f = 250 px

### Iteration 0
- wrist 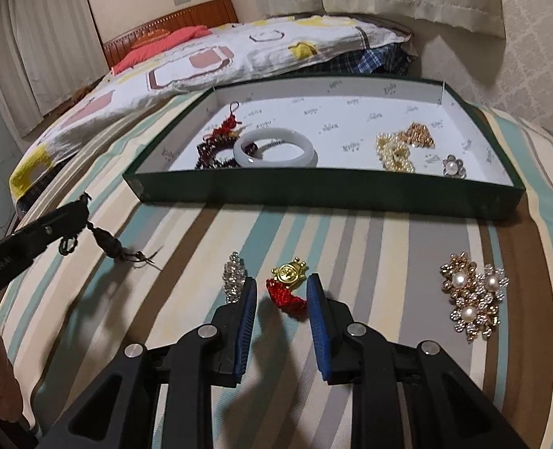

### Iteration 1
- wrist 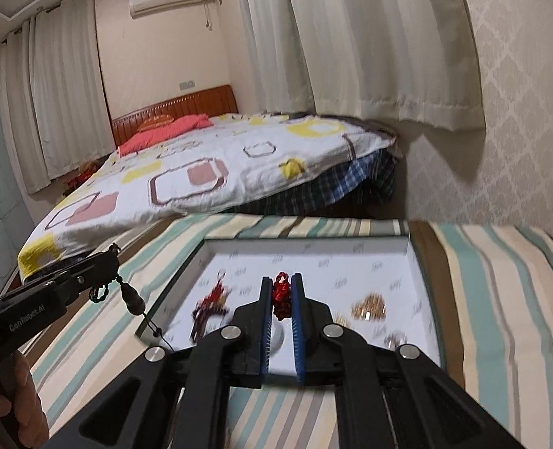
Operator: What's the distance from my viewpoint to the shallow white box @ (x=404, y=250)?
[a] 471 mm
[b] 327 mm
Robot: [b]
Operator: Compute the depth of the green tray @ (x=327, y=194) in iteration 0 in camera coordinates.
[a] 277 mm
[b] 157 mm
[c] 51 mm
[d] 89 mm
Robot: [b]
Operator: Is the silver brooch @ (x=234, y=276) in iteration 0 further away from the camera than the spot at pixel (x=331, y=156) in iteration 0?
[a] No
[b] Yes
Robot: [a]
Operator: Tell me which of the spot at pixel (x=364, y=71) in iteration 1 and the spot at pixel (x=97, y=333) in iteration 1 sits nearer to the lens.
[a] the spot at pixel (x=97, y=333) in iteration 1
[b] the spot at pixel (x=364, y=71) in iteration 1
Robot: [a]
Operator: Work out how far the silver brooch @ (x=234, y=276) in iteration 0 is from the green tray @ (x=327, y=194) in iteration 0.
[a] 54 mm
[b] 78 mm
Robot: [b]
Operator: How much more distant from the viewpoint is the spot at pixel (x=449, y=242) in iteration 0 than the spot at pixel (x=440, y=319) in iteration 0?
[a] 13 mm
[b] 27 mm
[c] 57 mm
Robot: [b]
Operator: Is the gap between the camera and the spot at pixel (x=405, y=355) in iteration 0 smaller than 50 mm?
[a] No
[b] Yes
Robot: [a]
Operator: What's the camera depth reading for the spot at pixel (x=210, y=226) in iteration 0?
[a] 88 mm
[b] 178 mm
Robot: [b]
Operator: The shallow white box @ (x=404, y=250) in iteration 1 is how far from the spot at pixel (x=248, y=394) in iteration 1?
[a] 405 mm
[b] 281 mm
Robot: [b]
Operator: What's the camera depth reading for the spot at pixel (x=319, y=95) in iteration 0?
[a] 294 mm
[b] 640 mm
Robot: [a]
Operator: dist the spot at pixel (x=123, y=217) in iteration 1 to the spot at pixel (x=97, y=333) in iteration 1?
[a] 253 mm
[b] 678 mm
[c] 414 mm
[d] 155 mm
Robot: [c]
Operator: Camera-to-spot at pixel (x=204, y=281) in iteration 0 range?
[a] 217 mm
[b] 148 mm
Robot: [b]
